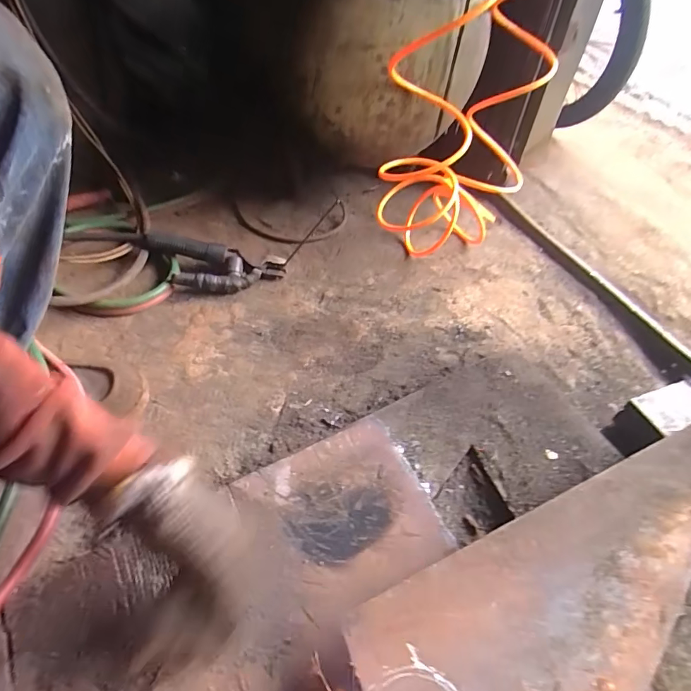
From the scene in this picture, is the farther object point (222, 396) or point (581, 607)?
point (222, 396)

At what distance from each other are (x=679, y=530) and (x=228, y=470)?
476 mm

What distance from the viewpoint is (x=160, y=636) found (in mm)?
357

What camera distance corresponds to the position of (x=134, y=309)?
665 millimetres

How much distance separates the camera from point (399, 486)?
49.6cm

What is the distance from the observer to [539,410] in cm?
56.4

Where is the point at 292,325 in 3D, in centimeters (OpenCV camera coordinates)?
(-8.2, -3.1, 68.5)

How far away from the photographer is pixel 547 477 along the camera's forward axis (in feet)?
1.684

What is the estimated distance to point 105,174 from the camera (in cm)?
76.8

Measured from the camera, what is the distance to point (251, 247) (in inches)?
31.51

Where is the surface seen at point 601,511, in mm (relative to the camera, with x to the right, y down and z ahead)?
(255, 166, 448)

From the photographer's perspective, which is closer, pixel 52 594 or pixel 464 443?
pixel 52 594

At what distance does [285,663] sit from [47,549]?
0.888 feet

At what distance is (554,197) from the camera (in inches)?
36.56

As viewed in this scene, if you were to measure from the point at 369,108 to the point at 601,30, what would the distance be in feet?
2.261

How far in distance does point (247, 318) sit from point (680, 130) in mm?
1649

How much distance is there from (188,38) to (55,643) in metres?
1.494

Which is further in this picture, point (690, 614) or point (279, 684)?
point (690, 614)

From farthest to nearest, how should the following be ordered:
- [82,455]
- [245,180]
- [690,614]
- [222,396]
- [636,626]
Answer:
[245,180] → [222,396] → [690,614] → [636,626] → [82,455]

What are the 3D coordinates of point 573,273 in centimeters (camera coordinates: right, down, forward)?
(40.4, -12.9, 78.5)

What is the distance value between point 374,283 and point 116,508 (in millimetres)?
523

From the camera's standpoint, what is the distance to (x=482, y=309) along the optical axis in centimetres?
72.6

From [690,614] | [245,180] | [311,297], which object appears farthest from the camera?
[245,180]
